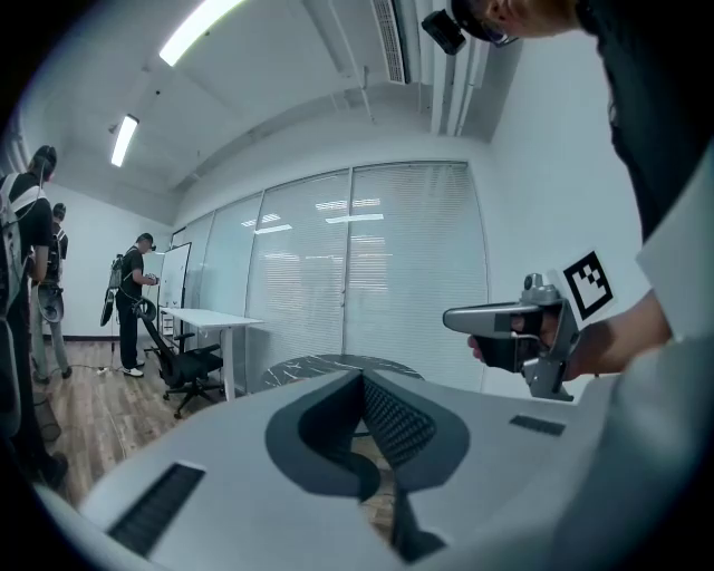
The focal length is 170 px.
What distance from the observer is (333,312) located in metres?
1.321

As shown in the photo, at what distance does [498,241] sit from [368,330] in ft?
3.881

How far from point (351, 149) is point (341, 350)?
1934 mm

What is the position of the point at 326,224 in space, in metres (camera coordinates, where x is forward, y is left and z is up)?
(1.440, 0.267, 0.539)

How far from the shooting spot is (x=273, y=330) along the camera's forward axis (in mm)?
1473

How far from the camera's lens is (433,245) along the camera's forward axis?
116.1 cm

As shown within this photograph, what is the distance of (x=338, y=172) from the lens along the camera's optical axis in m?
1.481

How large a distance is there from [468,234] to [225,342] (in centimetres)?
207.3

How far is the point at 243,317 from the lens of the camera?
1593 millimetres

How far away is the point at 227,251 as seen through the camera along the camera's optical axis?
183.2cm

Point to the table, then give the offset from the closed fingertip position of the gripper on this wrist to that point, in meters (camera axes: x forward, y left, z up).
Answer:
(325, 367), offset (0.766, 0.181, -0.409)

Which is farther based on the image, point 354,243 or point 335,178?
point 335,178

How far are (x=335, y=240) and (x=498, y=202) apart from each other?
1.388 m

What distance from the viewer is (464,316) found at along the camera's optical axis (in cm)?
17.3

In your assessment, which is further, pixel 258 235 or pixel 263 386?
pixel 258 235

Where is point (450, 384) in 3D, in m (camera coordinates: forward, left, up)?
(0.999, -0.665, -0.705)

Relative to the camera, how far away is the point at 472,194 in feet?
3.641

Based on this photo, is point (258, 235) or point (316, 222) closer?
point (316, 222)
